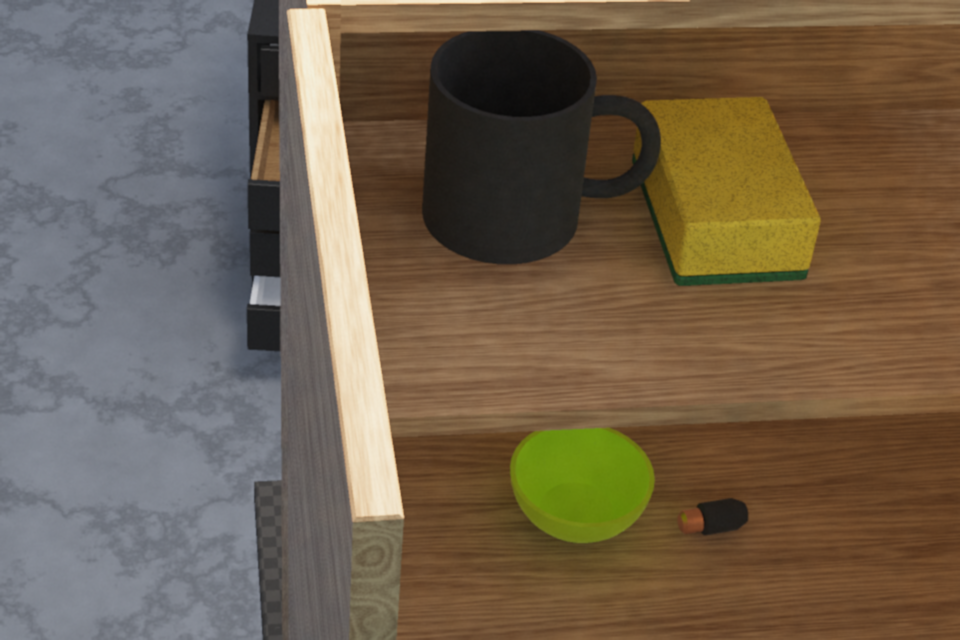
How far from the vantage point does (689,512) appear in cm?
109.6

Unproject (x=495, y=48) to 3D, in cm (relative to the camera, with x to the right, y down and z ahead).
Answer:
(0.8, -13.8, 94.1)

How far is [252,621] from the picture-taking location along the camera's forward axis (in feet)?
8.10

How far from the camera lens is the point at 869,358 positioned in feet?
2.96

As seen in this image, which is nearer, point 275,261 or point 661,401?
point 661,401

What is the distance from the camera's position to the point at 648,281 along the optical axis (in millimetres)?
933

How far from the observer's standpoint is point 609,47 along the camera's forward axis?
1.01m

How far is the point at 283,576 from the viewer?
1.23 m

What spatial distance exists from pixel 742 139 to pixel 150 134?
2.42 m

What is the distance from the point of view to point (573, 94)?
939 millimetres

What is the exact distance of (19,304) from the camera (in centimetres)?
290.4

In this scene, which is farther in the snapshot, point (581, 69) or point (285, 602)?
point (285, 602)

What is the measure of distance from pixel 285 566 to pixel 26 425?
5.310ft

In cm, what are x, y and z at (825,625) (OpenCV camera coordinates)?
(19.8, 17.5, 106.0)

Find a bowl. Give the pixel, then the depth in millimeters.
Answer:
[581, 482], 1125 millimeters

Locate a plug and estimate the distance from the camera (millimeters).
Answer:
[714, 517], 1093 millimeters

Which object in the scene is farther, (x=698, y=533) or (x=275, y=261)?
(x=275, y=261)

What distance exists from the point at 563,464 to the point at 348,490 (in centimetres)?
61.8

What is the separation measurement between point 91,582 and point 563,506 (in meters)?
1.52
